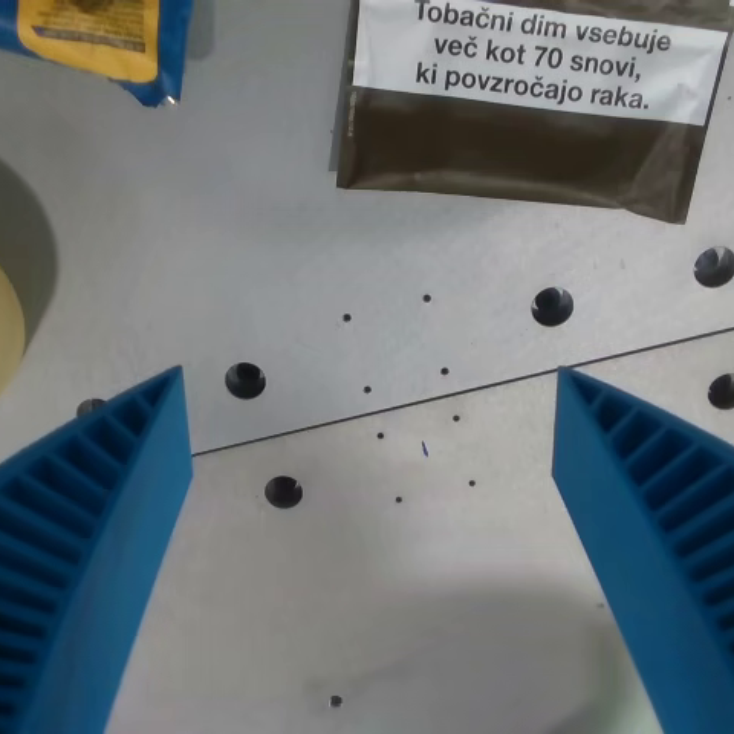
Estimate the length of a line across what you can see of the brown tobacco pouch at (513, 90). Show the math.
Real span ~ 14.4 cm
Edge pixels: (345, 73), (710, 112)
Span in pixels = sqrt((710 - 345)**2 + (112 - 73)**2) = 367 px
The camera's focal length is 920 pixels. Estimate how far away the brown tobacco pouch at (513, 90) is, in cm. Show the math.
Distance from the camera = focal length * real span / span in pixels = 920 * 14.4 / 367 = 36.1 cm
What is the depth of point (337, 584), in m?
0.47
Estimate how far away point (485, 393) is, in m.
0.42
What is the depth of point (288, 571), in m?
0.46
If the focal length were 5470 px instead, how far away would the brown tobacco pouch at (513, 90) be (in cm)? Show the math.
Distance from the camera = focal length * real span / span in pixels = 5470 * 14.4 / 367 = 214.6 cm
